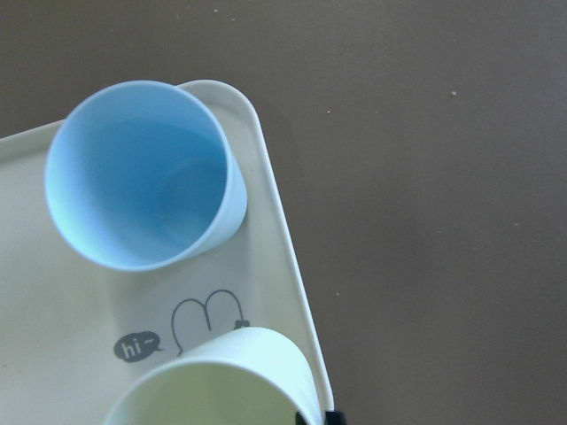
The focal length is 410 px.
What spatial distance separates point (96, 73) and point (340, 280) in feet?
0.655

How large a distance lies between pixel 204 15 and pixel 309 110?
0.092 m

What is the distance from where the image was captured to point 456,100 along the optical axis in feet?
0.765

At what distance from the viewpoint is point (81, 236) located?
0.170 m

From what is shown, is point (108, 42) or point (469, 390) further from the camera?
point (108, 42)

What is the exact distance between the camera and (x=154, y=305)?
0.238 m

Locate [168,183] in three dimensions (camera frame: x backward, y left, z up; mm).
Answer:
(-239, 68, 16)

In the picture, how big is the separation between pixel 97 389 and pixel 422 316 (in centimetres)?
18.8

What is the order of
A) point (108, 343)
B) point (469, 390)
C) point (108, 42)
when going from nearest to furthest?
point (469, 390)
point (108, 343)
point (108, 42)

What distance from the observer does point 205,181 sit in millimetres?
238

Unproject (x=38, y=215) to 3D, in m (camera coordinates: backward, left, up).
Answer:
(-0.253, 0.152, -0.003)

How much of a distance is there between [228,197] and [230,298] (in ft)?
0.279

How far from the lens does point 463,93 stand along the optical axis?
23.3 centimetres

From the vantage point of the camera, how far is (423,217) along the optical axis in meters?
0.228

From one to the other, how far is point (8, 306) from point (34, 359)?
3.6 centimetres

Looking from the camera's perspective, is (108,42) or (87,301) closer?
(87,301)

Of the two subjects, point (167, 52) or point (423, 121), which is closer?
point (423, 121)

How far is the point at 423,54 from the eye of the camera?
0.782ft

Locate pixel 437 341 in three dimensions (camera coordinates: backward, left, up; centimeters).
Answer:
(-22.0, -8.2, -7.0)

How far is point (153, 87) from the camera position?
0.163m

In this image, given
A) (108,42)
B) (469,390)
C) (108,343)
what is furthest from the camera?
(108,42)

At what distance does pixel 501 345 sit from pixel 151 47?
268mm

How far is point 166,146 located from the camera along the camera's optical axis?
0.701 feet
